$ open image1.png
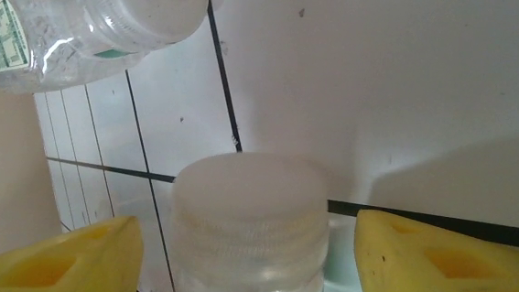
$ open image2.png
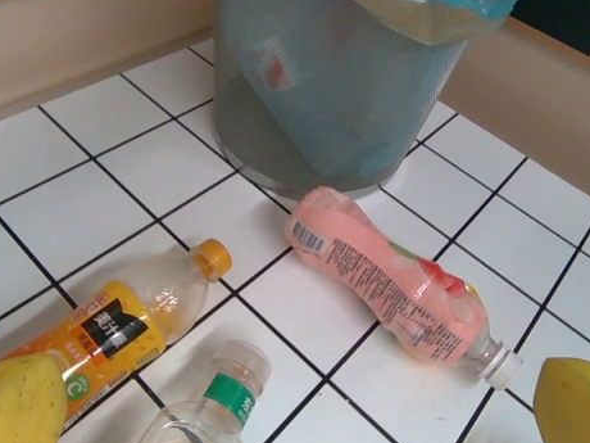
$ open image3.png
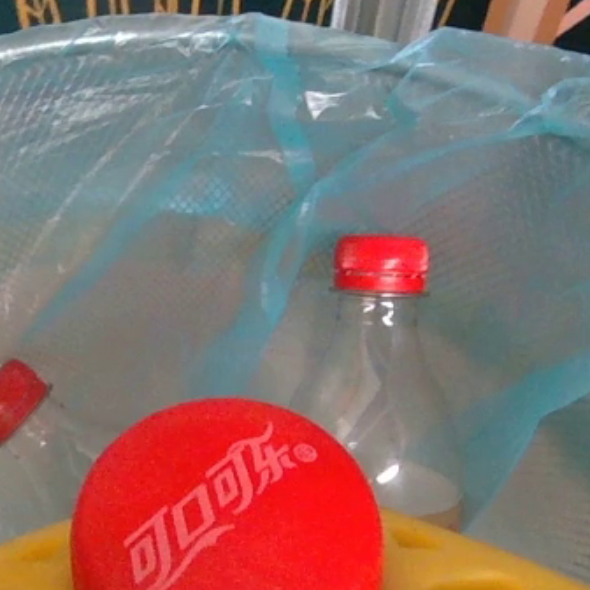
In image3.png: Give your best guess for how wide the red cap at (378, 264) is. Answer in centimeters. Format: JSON {"value_cm": 1.9}
